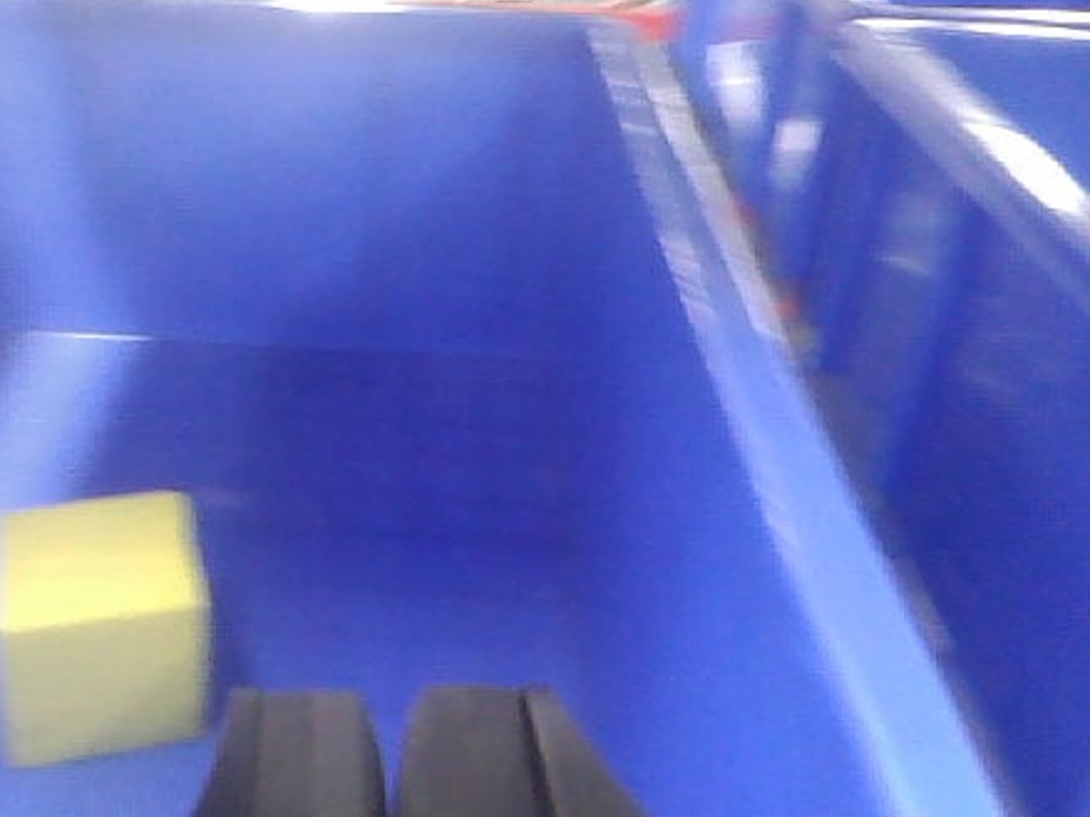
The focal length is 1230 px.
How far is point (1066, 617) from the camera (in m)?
0.356
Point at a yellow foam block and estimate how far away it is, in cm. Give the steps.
Position in the image: (103, 594)
Opposite edges: (88, 499), (114, 748)
Apparent size = √((114 − 88)² + (748 − 499)²) = 250 px
Real size ≈ 8.0 cm
Distance from the camera = focal length × real size / apparent size = 1230 × 8.0 / 250 = 39.4 cm
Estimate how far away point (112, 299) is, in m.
0.607
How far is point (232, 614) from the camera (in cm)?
44.6
